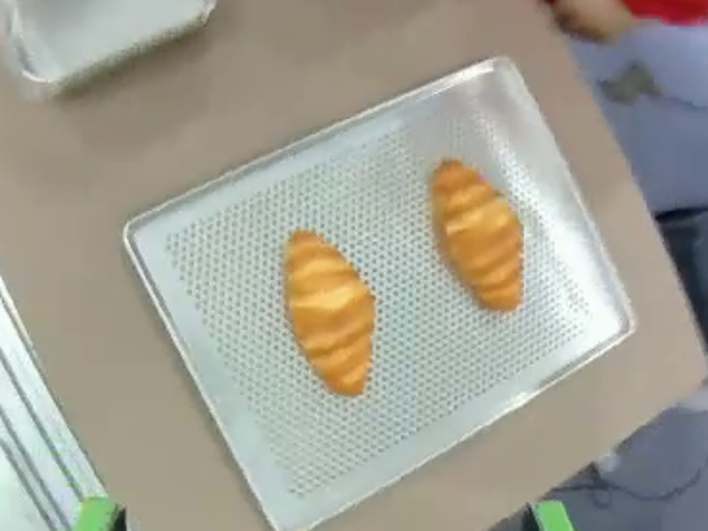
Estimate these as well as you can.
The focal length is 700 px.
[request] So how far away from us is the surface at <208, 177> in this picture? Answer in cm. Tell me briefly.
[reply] Maybe 59.6 cm.
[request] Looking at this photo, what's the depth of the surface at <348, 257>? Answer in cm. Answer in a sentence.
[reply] The camera is 61.6 cm from the surface at <348, 257>.
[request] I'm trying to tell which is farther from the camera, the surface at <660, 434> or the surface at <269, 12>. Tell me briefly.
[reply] The surface at <660, 434>, by depth.
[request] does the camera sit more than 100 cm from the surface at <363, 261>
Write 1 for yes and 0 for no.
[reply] 0
